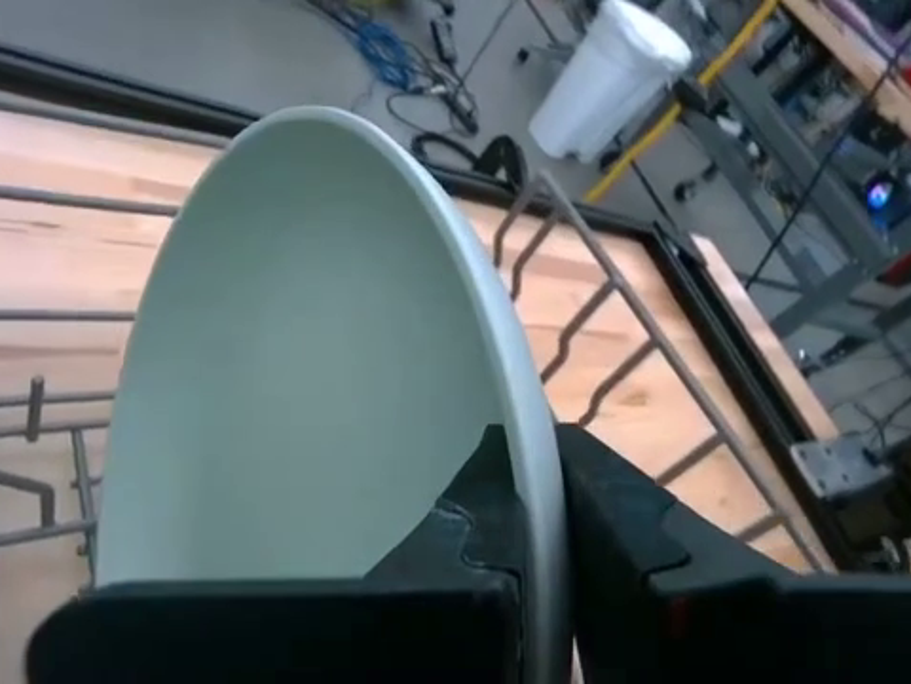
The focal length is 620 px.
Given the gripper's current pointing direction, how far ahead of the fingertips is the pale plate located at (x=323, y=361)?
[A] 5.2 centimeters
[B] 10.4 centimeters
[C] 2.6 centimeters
[A]
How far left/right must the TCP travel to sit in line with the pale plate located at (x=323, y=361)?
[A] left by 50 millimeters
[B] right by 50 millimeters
[A]
